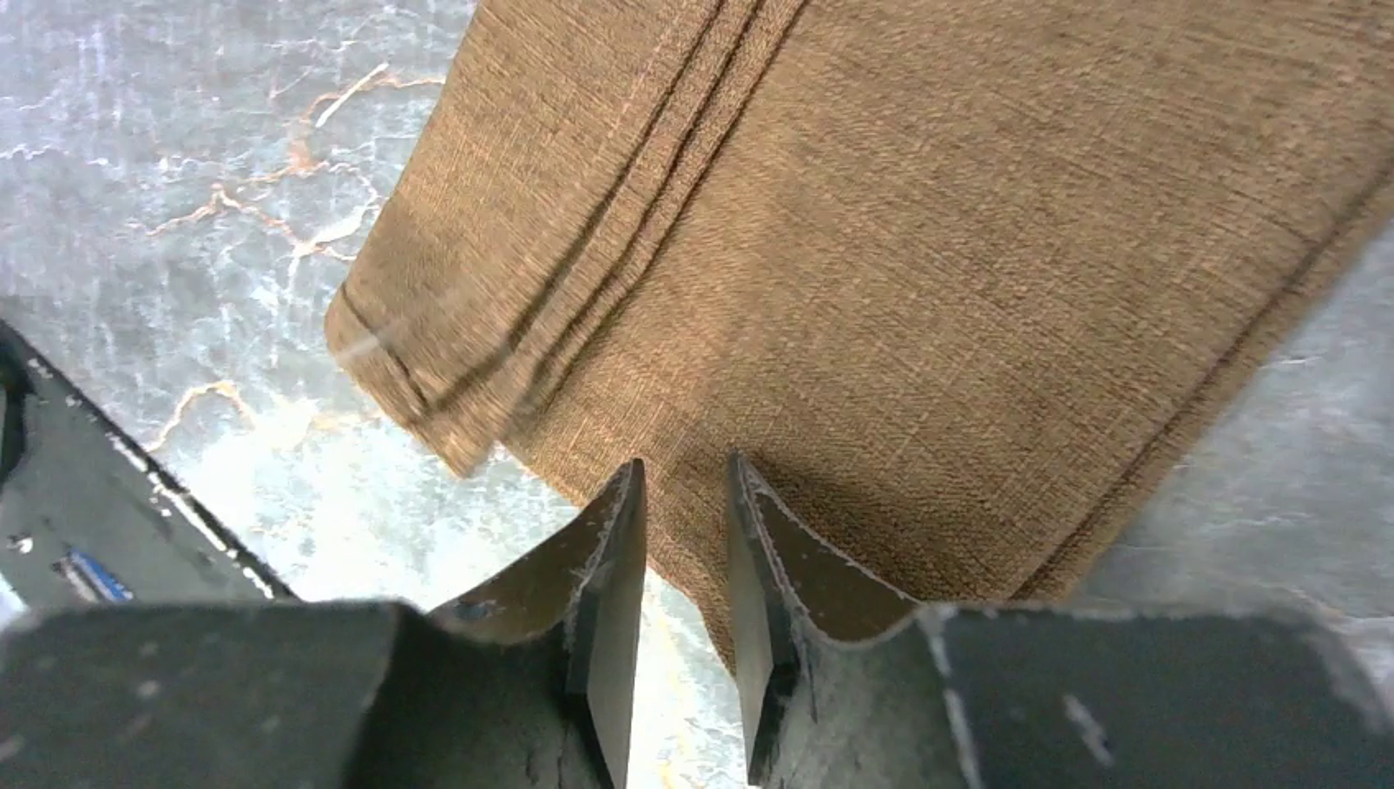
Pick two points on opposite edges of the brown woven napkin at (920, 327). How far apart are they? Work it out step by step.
True size ≈ 20.1 cm
Edges: (327, 327), (1289, 327)
Size in pixels = 1289 - 327 = 962 px
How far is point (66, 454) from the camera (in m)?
0.304
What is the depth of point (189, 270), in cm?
24.9
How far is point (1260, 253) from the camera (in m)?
0.103
